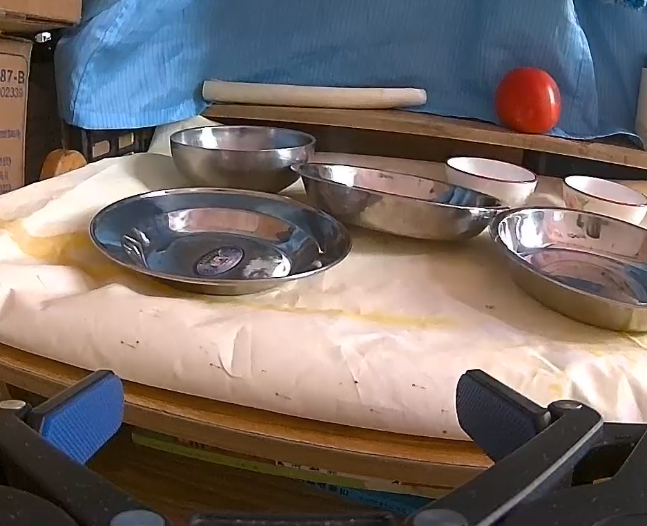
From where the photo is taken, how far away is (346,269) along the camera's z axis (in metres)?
0.319

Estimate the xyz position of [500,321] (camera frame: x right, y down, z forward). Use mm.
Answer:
(97, 32, 270)

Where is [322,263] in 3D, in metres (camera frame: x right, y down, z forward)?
(0.000, 0.000, 0.286)

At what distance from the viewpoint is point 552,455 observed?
0.077 meters

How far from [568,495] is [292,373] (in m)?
0.139

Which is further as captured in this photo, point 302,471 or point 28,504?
point 302,471

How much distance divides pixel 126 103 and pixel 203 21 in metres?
0.126

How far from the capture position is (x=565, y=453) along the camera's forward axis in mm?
77

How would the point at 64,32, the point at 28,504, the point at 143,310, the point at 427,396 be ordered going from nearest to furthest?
the point at 28,504 → the point at 427,396 → the point at 143,310 → the point at 64,32

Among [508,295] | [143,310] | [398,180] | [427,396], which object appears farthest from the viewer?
[398,180]

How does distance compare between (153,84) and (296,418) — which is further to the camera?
(153,84)

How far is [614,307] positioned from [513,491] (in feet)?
0.729

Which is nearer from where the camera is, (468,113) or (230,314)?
(230,314)

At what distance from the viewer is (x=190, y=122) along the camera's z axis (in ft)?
1.683

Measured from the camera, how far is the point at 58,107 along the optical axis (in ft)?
1.257

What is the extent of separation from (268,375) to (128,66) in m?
0.355

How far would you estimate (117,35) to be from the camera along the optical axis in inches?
14.54

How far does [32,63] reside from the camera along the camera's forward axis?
0.362m

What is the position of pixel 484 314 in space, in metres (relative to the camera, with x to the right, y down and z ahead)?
(0.088, 0.029, 0.274)

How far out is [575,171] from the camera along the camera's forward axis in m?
0.509

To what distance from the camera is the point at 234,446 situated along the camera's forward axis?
0.192 metres

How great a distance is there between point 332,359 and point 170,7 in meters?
0.347

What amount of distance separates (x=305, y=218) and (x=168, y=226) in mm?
92
